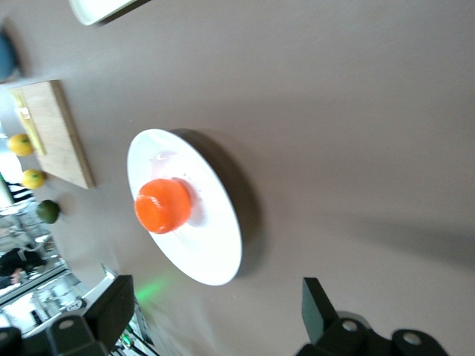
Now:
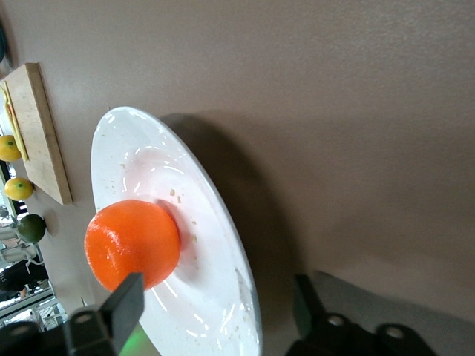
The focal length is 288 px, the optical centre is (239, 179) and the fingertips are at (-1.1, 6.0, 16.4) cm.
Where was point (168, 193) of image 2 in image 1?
[181, 174]
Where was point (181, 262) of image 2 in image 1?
[191, 215]
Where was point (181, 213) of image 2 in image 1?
[191, 186]
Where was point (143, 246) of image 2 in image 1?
[171, 205]
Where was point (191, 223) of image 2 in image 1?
[197, 191]
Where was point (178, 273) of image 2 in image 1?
[191, 222]
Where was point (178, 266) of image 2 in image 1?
[191, 217]
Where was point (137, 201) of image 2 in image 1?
[163, 180]
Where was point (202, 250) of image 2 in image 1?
[205, 206]
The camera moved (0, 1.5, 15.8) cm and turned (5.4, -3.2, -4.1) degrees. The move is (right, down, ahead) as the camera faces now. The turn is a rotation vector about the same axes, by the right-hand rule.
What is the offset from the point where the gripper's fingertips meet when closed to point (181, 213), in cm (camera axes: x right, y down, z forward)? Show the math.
Match in image 1: (191, 186)
Lens distortion: small
Without the rotation = (191, 186) rotated by (-5.4, 3.2, 4.1) degrees = (206, 210)
Parallax in x = 206 - 181 = 25 px
Pixels from centre = 206 - 239 = -33 px
Depth = (focal length · move right - pixels from centre · move ahead) / parallax = (288 · 0 - (-33) · 15.8) / 25 = (0 - (-521.4)) / 25 = 521.4 / 25 = 20.9 cm
Right of the camera = (x - centre x) · depth / focal length = (181 - 239) · 20.9 / 288 = -4.2 cm
Down from the camera = (y - centre y) · depth / focal length = (213 - 179) · 20.9 / 288 = 2.5 cm
From the fingertips = (right, down, depth) - fingertips = (-4.2, 2.5, 20.9) - (-1.1, 6.0, 16.4) = (-3.1, -3.5, 4.5) cm
Between the fingers? no
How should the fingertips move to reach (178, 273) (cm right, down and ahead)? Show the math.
Match in image 1: (191, 222)
Lens distortion: small
Without the rotation = (191, 222) rotated by (-5.4, 3.2, 4.1) degrees = (203, 247)
Parallax in y = 247 - 273 = -26 px
Pixels from centre = 247 - 179 = 68 px
Depth = (focal length · move down - pixels from centre · move ahead) / parallax = (288 · 1.5 - 68 · 15.8) / (-26) = (432 - 1074.4) / (-26) = -642.4 / (-26) = 24.7 cm
Right of the camera = (x - centre x) · depth / focal length = (178 - 239) · 24.7 / 288 = -5.2 cm
Down from the camera = (y - centre y) · depth / focal length = (273 - 179) · 24.7 / 288 = 8.1 cm
From the fingertips = (right, down, depth) - fingertips = (-5.2, 8.1, 24.7) - (-1.1, 6.0, 16.4) = (-4.1, 2.1, 8.3) cm
Between the fingers? no
